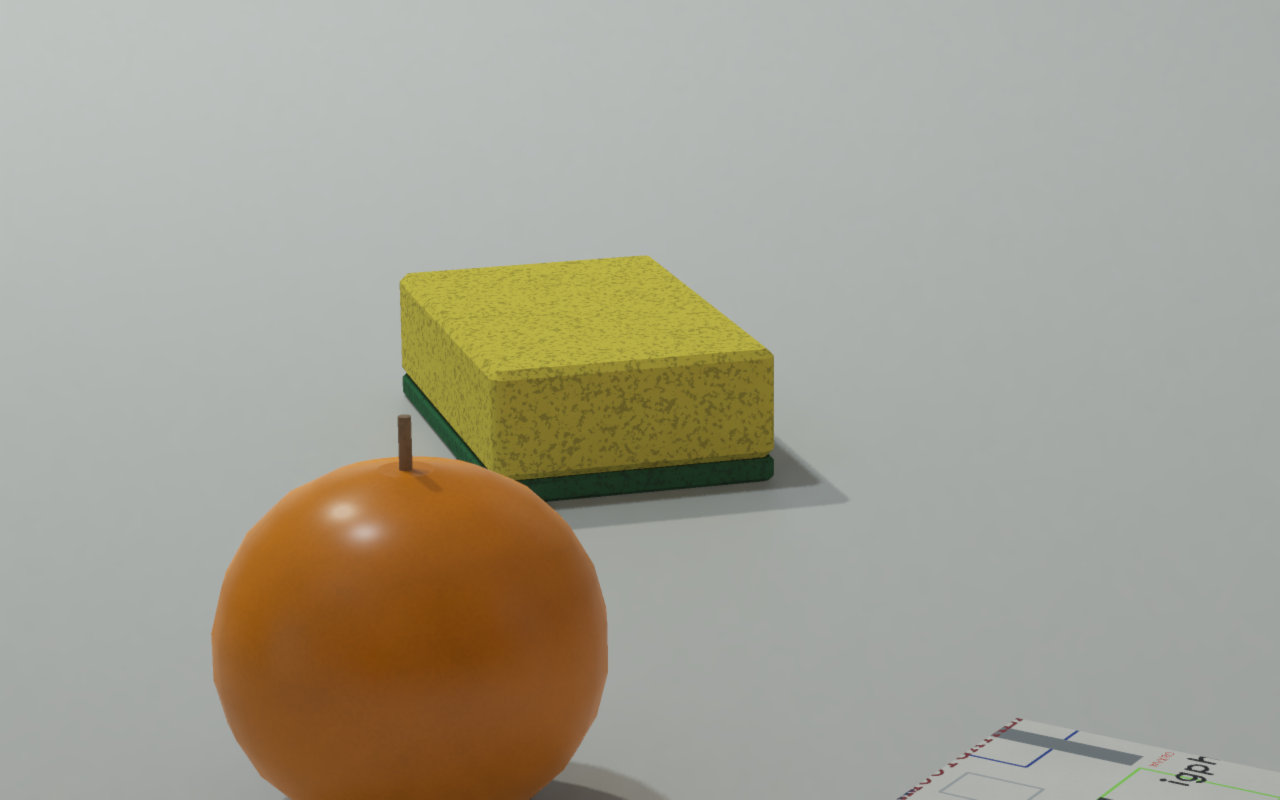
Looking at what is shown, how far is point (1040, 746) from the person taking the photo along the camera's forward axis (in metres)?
0.672

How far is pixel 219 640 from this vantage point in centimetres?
61.9

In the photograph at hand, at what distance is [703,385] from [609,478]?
0.033 m

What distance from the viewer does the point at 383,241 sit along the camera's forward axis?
111.2 cm

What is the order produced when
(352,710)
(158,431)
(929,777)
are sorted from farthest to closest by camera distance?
(158,431) > (929,777) > (352,710)

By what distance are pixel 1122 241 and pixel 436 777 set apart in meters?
0.546

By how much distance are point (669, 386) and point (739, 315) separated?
7.13 inches

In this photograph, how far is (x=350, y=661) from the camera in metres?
0.597

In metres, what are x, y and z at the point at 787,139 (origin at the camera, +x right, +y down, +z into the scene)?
(0.055, -0.098, 1.270)

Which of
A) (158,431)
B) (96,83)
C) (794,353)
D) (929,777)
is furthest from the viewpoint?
(96,83)

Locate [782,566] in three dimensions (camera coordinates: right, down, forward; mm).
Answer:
(33, 38, 783)

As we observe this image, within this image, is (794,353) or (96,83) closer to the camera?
(794,353)

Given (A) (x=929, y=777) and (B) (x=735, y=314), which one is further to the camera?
(B) (x=735, y=314)

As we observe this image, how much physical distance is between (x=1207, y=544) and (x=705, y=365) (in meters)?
0.131

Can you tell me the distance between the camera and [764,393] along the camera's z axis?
0.841 metres

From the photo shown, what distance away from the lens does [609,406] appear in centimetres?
83.0

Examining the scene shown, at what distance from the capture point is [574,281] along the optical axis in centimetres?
91.1

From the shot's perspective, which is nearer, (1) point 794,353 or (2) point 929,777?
(2) point 929,777

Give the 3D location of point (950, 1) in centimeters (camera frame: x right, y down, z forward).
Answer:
(14.5, -18.7, 158.5)

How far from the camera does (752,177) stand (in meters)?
1.204

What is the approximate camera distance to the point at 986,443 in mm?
878

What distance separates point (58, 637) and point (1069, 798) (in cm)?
23.1

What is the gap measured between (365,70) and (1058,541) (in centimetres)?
68.3
